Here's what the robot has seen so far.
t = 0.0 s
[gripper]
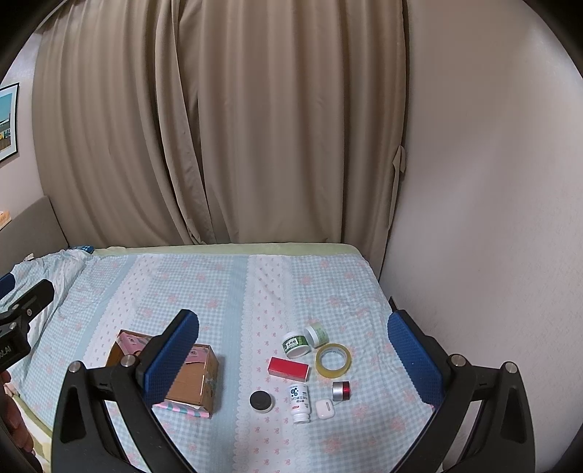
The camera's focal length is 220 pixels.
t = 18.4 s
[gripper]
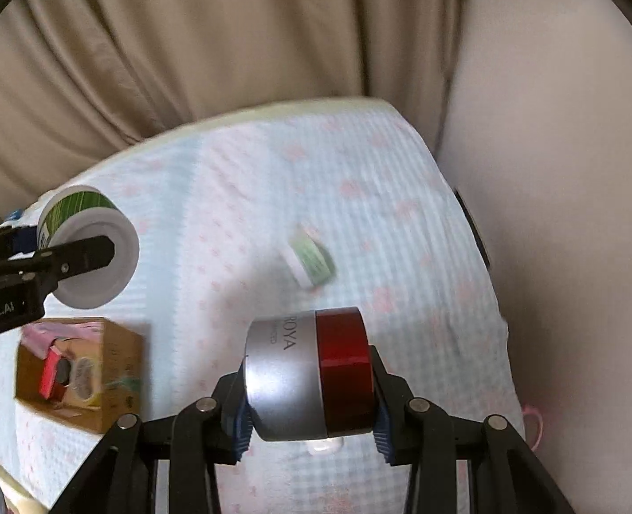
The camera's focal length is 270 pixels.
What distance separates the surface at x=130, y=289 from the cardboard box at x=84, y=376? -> 18.9 centimeters
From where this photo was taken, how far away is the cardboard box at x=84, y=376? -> 31.2 centimeters
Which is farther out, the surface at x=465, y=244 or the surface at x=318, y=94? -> The surface at x=318, y=94
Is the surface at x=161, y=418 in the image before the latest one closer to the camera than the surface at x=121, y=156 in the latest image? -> Yes
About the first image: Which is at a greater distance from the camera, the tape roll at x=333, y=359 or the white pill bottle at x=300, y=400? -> The tape roll
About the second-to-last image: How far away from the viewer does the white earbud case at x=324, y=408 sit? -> 44.7 centimeters
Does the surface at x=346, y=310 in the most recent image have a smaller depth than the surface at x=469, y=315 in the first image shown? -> Yes
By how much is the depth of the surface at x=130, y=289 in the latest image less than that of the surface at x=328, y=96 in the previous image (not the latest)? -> 30.1 centimeters
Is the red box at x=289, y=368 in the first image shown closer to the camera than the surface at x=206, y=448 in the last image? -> No
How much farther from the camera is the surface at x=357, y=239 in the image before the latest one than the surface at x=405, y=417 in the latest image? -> 104.0 centimeters
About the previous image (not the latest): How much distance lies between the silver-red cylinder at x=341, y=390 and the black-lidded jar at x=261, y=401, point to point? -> 19.7 centimeters
